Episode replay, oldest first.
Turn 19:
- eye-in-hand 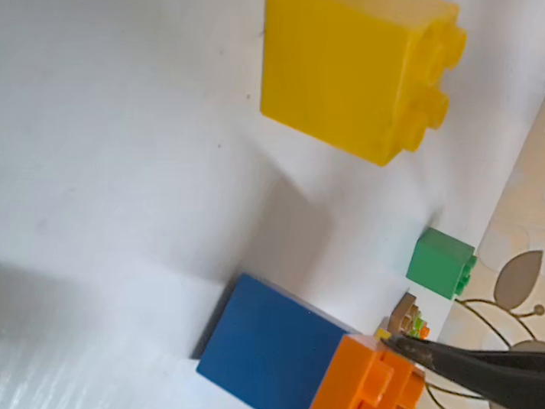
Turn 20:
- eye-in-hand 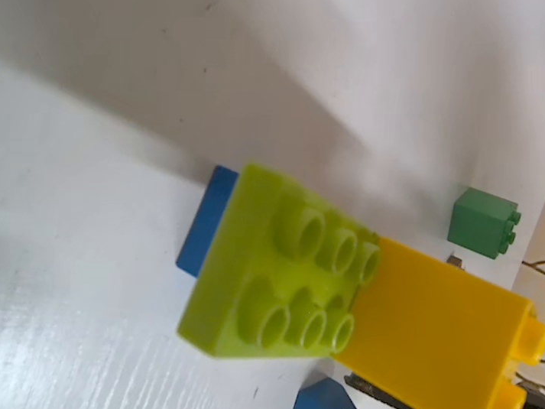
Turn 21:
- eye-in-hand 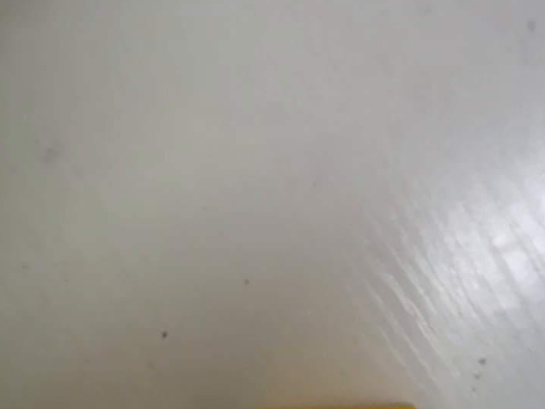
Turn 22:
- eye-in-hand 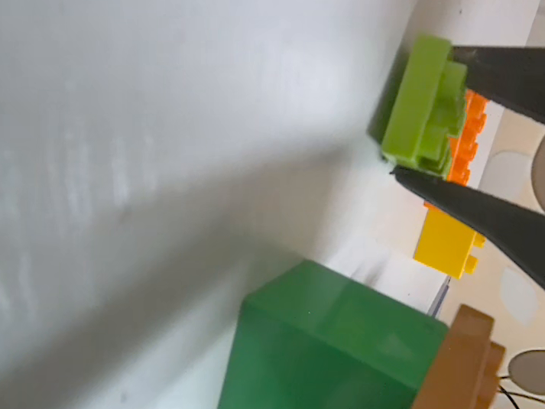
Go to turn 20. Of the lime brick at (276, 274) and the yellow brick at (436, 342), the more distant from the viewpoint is the yellow brick.
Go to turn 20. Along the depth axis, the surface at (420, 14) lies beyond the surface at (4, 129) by 121 mm.
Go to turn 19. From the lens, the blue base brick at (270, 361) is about 152 mm away.
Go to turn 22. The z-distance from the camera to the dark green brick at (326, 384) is 99 mm.
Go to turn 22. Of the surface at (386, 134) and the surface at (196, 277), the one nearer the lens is the surface at (196, 277).
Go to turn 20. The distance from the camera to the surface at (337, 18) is 181 mm.
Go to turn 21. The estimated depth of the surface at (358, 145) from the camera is 83 mm.
